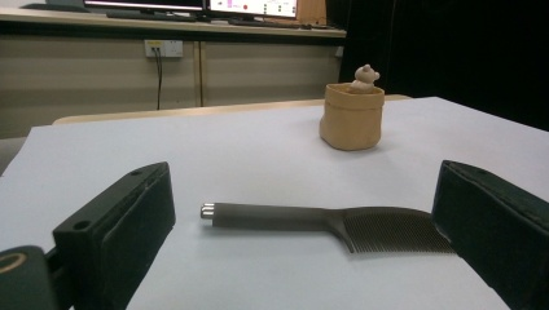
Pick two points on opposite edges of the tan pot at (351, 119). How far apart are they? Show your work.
Actual size ≈ 7.7 cm
Edges: (323, 114), (381, 120)
Size in pixels = sqrt((381 - 323)^2 + (120 - 114)^2) = 58 px
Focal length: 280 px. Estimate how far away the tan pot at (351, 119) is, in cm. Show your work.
Distance = focal length * actual size / size in pixels = 280 * 7.7 / 58 = 37.2 cm
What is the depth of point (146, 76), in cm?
132.6
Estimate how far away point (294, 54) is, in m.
1.653
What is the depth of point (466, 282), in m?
0.199
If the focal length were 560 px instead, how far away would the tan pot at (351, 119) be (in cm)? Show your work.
Distance = focal length * actual size / size in pixels = 560 * 7.7 / 58 = 74.3 cm
